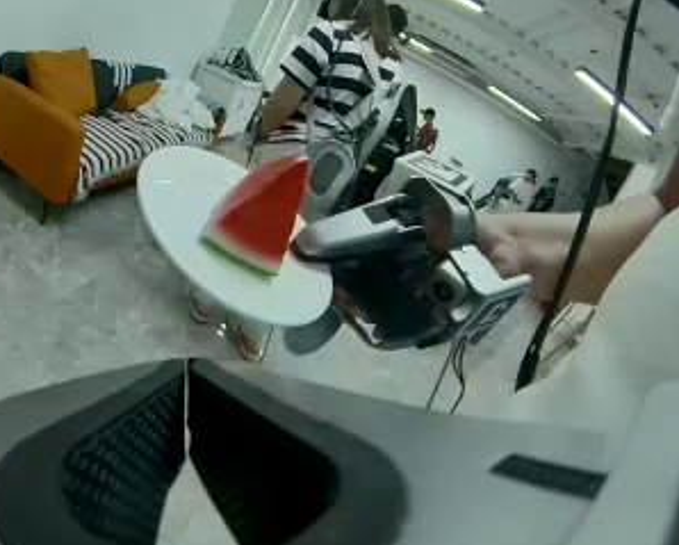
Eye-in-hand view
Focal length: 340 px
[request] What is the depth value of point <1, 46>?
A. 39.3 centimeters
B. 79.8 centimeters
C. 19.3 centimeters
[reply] B
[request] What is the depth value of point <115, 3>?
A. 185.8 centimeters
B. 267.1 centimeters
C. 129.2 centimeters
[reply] C
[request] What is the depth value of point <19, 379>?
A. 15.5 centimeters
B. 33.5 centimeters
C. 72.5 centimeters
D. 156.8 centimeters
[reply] C
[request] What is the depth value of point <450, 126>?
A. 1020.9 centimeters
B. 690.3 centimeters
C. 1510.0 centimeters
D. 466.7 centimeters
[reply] D
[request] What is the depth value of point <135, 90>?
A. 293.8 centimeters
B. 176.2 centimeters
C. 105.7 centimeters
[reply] B
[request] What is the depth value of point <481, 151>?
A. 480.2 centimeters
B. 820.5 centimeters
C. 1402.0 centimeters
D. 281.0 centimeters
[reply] A
